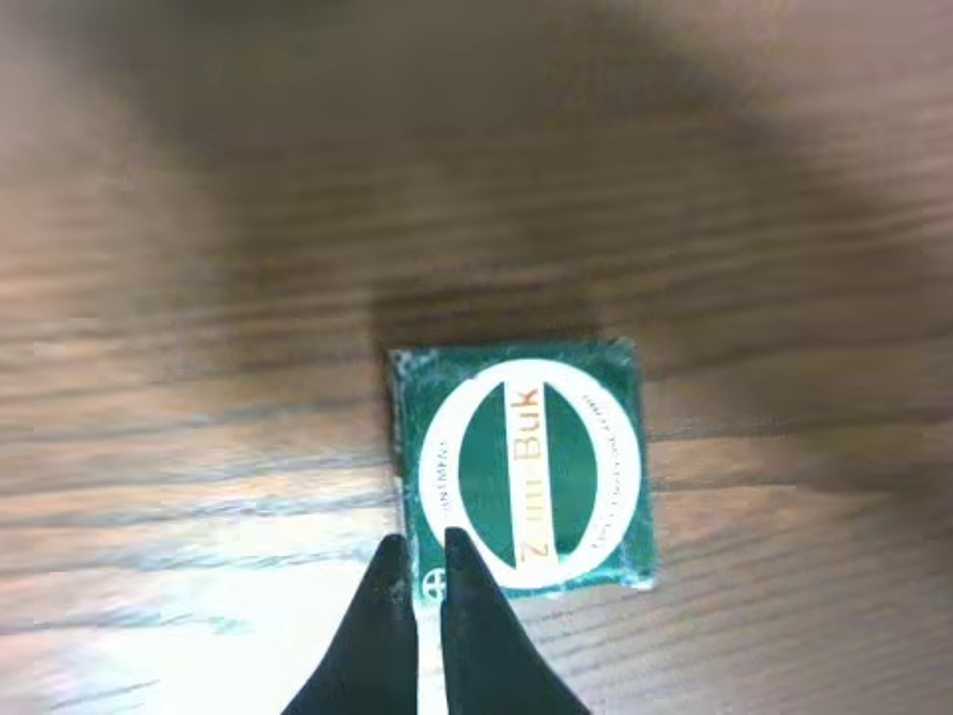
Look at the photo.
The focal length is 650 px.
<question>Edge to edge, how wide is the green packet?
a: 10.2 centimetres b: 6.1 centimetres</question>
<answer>b</answer>
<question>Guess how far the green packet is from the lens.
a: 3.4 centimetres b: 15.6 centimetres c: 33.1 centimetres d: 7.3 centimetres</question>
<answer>b</answer>
